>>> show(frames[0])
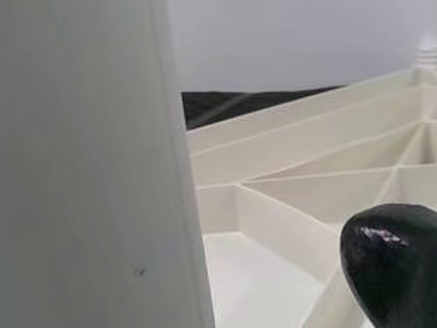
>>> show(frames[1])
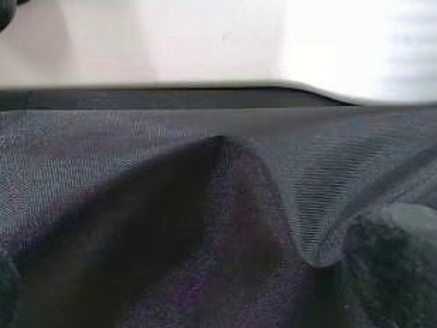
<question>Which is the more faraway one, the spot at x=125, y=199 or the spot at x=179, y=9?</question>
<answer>The spot at x=179, y=9</answer>
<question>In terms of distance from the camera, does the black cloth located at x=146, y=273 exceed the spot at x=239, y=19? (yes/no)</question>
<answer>No</answer>
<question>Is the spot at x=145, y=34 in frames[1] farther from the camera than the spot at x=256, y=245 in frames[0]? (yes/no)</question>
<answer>No</answer>
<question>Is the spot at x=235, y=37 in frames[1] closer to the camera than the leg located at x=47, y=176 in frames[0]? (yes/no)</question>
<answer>No</answer>
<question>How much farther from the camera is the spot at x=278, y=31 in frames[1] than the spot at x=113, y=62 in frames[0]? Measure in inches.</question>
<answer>4.4 inches</answer>
